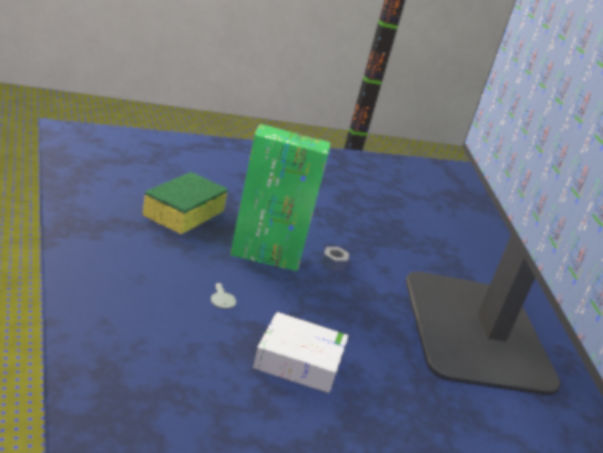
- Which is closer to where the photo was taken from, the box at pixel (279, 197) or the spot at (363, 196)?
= box at pixel (279, 197)
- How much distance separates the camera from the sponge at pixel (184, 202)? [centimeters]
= 89.2
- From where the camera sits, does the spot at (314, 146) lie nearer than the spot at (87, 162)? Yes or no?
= Yes.
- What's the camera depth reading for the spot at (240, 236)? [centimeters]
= 85.8
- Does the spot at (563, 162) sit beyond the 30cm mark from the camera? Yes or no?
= Yes.
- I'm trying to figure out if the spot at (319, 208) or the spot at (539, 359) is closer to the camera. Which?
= spot at (539, 359)
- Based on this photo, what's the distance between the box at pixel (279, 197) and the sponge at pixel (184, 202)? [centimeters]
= 13.8
